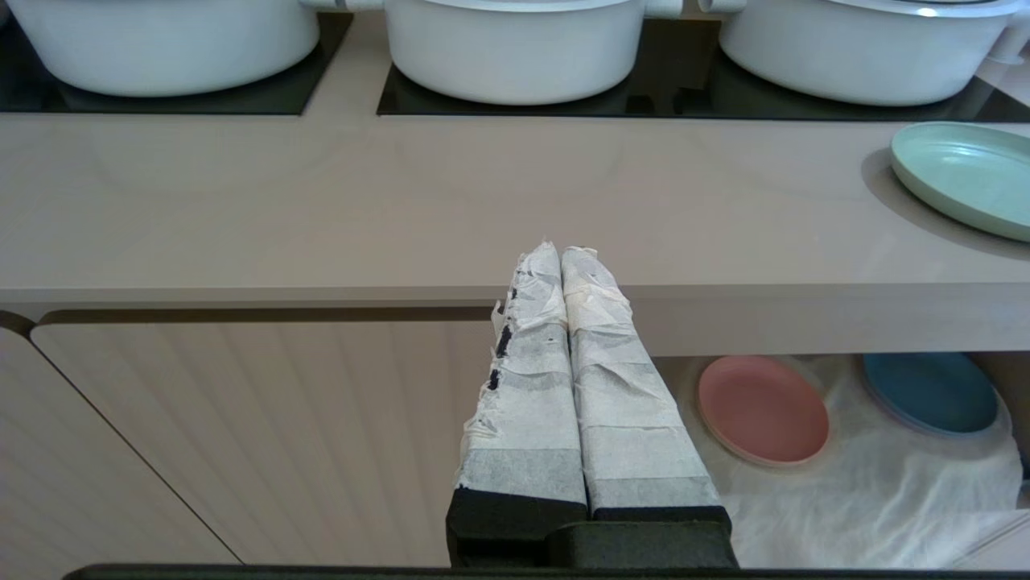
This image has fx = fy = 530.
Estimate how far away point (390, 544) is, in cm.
72.8
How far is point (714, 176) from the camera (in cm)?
51.7
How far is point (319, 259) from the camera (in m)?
0.41
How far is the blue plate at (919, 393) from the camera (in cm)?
82.7
